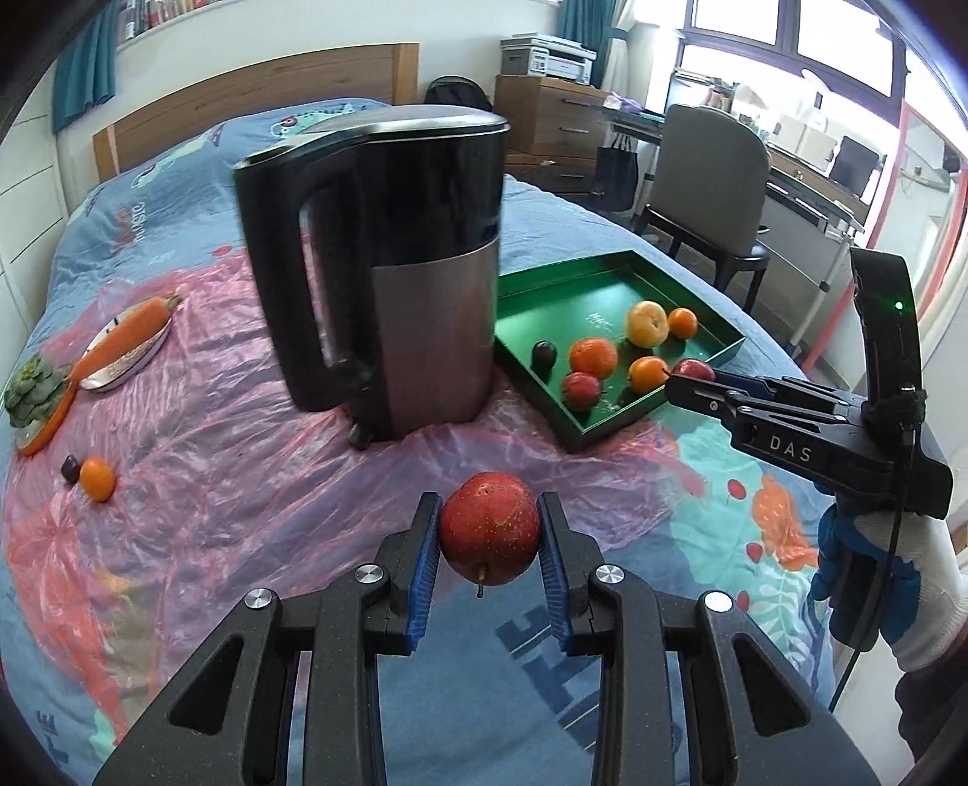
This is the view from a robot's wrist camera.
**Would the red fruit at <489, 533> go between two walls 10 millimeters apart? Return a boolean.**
False

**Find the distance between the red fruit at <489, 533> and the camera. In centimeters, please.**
9.6 centimeters

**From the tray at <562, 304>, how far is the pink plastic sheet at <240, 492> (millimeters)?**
396 millimeters

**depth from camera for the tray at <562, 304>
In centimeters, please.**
43.3 centimeters

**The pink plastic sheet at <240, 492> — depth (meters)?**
0.243 meters

